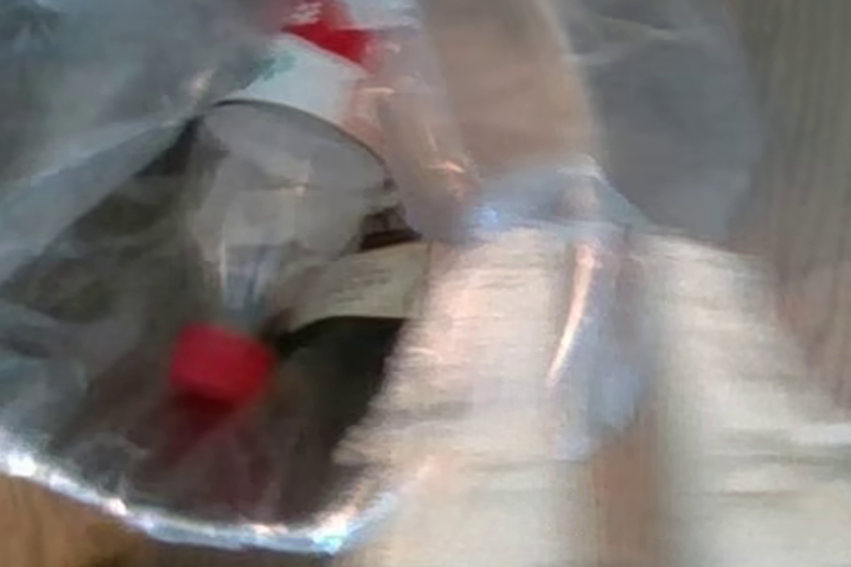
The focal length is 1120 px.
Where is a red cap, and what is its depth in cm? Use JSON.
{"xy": [220, 358], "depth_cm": 35.1}
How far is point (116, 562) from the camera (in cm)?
69.2
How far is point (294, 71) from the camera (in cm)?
37.1
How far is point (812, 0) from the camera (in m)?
0.535
